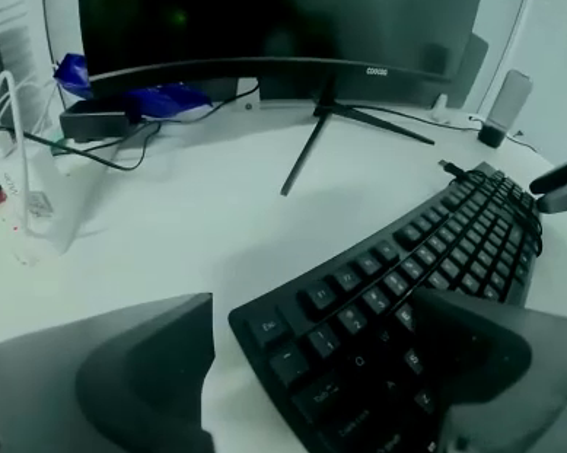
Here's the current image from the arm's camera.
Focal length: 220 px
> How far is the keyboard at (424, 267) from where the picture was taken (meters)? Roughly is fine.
0.13 m
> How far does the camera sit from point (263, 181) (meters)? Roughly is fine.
0.24 m
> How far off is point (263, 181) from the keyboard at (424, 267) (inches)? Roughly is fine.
7 in
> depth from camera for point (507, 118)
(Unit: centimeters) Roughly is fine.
32 cm
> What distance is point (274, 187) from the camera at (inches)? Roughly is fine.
9 in
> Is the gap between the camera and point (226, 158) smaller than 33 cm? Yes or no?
Yes
